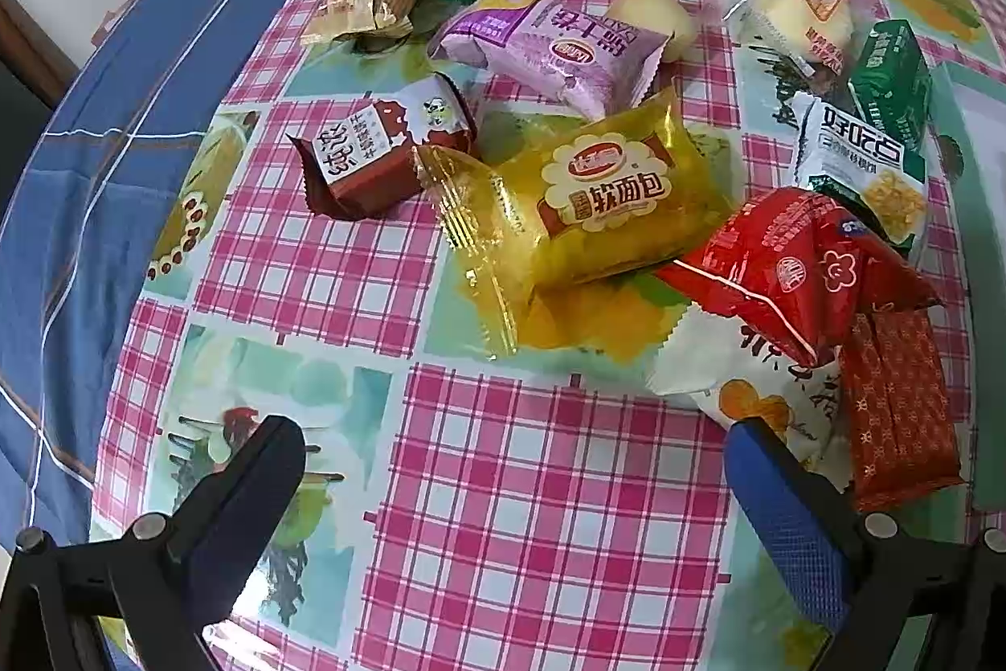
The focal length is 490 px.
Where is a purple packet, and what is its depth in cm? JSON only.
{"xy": [597, 66], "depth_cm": 18.3}
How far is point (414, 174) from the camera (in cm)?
19.7
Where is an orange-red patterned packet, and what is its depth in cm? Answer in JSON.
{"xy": [905, 457], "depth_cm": 11.7}
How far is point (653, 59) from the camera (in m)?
0.192
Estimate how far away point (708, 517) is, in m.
0.145
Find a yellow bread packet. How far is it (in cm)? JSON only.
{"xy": [611, 196], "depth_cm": 14.2}
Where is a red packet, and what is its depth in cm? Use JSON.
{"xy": [794, 265], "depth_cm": 11.5}
